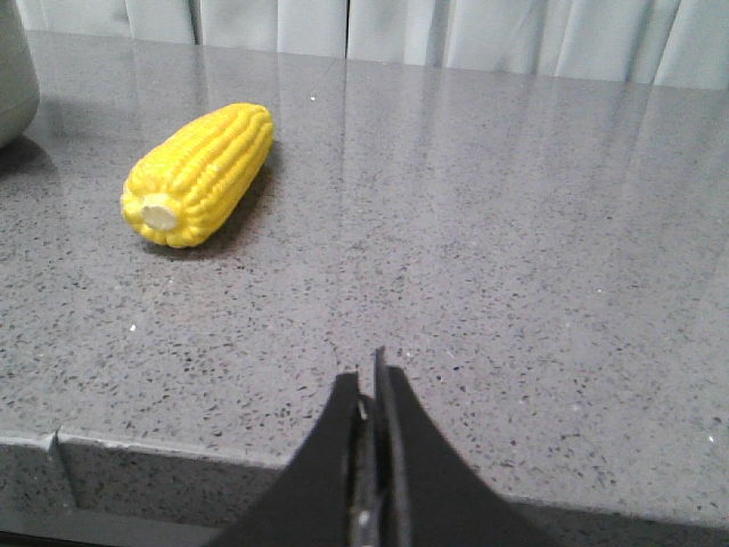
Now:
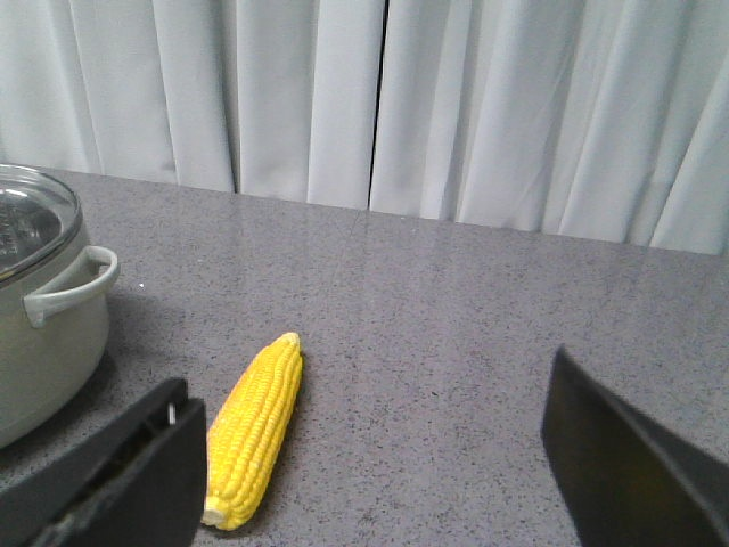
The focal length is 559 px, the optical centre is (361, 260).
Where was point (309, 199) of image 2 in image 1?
[279, 49]
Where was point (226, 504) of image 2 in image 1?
[177, 203]
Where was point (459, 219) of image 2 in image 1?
[447, 64]
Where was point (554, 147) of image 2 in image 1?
out of view
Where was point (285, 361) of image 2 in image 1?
[252, 111]
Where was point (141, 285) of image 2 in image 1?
[85, 95]
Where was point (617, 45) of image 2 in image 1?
out of view
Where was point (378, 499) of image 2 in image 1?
[369, 235]
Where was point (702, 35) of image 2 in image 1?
out of view
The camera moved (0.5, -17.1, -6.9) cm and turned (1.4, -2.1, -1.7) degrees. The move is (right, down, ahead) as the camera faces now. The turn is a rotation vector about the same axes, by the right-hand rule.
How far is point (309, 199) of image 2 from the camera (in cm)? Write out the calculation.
In image 1: (279, 49)
Lens distortion: small
With the camera's turn undone = (279, 49) rotated by (-1.4, 2.1, 1.7) degrees = (306, 63)
Disparity in y = 63 - 199 = -136 px
Pixels from centre = 63 - 260 = -197 px
Depth = (focal length × move down - pixels from centre × move ahead) / disparity = (559 × (-17.1) - (-197) × (-6.9)) / (-136) = (-9558.9 - 1359.3) / (-136) = -10918.2 / (-136) = 80.3 cm
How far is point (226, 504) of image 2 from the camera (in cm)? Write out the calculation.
In image 1: (177, 203)
Lens distortion: small
With the camera's turn undone = (177, 203) rotated by (-1.4, 2.1, 1.7) degrees = (201, 212)
Disparity in y = 212 - 504 = -292 px
Pixels from centre = 212 - 260 = -48 px
Depth = (focal length × move down - pixels from centre × move ahead) / disparity = (559 × (-17.1) - (-48) × (-6.9)) / (-292) = (-9558.9 - 331.2) / (-292) = -9890.1 / (-292) = 33.9 cm
